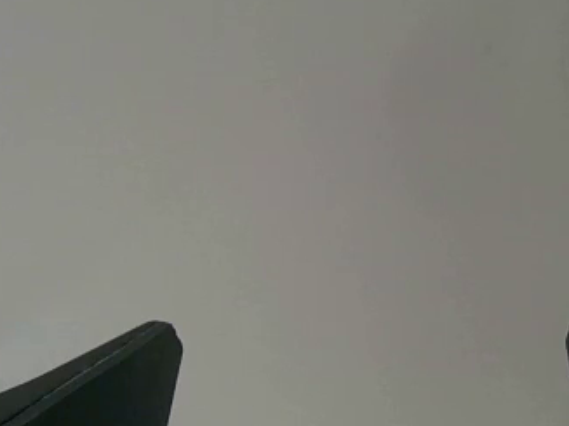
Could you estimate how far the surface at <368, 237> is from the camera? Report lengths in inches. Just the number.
9.9
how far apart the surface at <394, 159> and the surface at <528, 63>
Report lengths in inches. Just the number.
2.2
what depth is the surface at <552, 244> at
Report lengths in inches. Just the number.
8.6
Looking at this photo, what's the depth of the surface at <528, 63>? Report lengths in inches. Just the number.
7.7
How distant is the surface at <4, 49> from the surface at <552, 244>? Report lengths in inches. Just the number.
8.7
